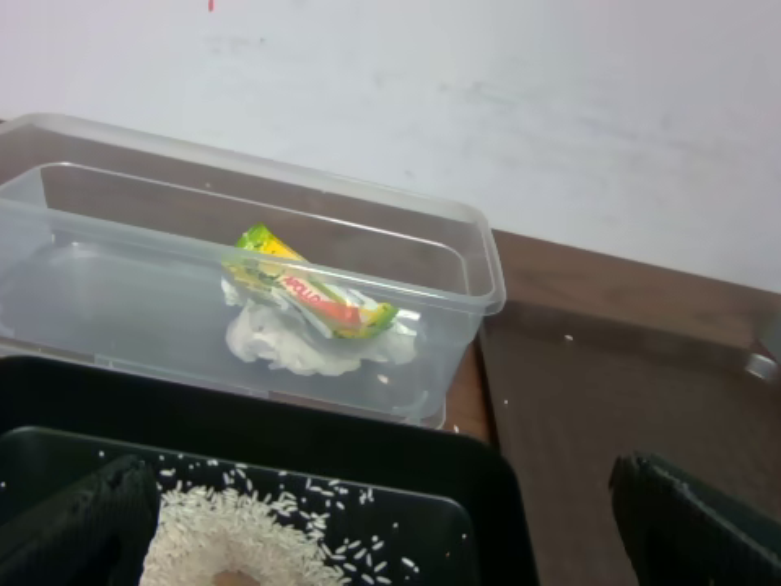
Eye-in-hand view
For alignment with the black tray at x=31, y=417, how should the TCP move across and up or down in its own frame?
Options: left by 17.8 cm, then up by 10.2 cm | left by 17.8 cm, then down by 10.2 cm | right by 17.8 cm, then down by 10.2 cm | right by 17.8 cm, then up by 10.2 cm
left by 17.8 cm, then down by 10.2 cm
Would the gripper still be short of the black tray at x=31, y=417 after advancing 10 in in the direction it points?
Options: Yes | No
No
